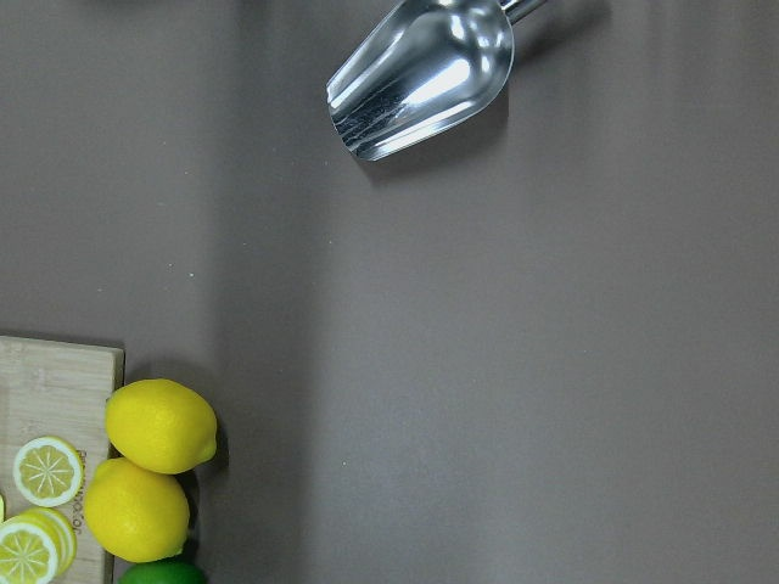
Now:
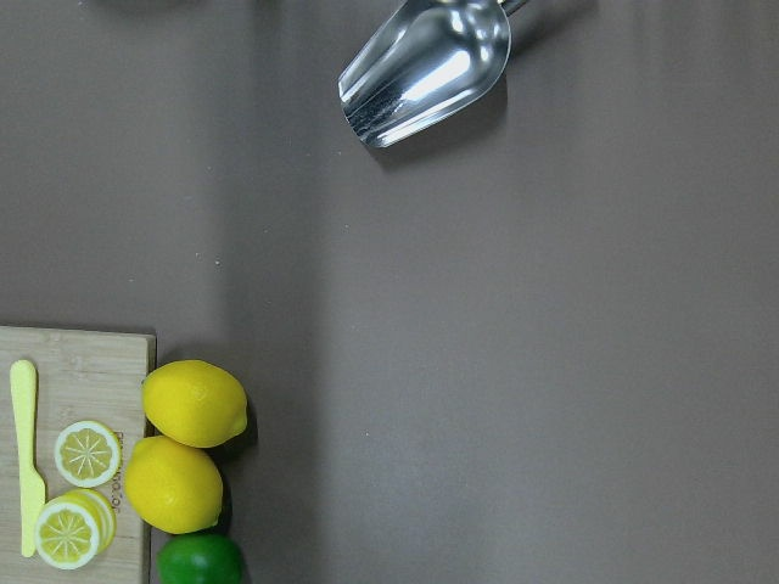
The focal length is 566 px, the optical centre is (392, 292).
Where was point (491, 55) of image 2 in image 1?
[492, 66]
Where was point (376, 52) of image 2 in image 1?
[370, 56]
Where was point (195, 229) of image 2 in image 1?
[169, 237]
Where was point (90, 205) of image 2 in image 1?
[59, 206]
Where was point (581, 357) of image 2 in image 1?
[575, 392]
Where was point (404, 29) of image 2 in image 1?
[401, 32]
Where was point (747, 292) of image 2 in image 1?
[756, 331]
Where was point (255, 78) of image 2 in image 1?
[238, 77]
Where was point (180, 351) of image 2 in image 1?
[150, 366]
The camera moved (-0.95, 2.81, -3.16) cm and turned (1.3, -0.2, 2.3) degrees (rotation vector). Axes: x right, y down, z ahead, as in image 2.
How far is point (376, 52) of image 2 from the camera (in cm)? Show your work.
Same point in image 1: (370, 56)
Lens distortion: small
With the camera's turn undone = (370, 56) rotated by (-1.3, 0.2, -2.3) degrees = (363, 72)
Shift in y = 72 - 52 = 20 px
Pixels from centre = 72 - 292 = -220 px
Depth = (focal length · move down - pixels from centre · move ahead) / shift = (566 · 2.81 - (-220) · (-3.16)) / 20 = (1590.46 - 695.2) / 20 = 895.26 / 20 = 44.8 cm
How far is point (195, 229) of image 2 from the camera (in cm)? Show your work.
Same point in image 1: (169, 237)
Lens distortion: small
With the camera's turn undone = (169, 237) rotated by (-1.3, 0.2, -2.3) degrees = (170, 259)
Shift in y = 259 - 229 = 30 px
Pixels from centre = 259 - 292 = -33 px
Depth = (focal length · move down - pixels from centre · move ahead) / shift = (566 · 2.81 - (-33) · (-3.16)) / 30 = (1590.46 - 104.28) / 30 = 1486.18 / 30 = 49.5 cm
